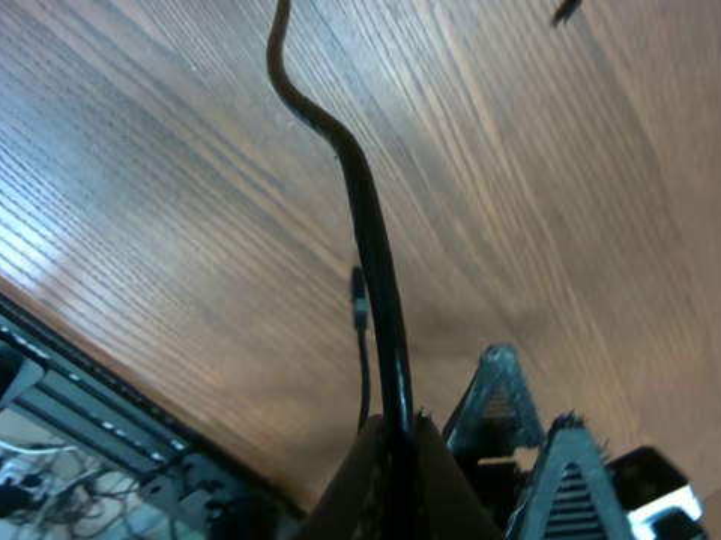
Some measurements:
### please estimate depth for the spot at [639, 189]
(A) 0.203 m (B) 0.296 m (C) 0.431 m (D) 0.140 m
C

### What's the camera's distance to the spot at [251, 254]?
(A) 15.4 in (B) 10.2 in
A

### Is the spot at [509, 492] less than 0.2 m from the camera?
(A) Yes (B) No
B

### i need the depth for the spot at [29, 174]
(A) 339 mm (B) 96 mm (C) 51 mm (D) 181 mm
A

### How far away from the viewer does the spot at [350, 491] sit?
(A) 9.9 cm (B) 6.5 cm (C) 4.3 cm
B

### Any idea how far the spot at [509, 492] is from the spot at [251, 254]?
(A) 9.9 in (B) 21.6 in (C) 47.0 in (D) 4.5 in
A

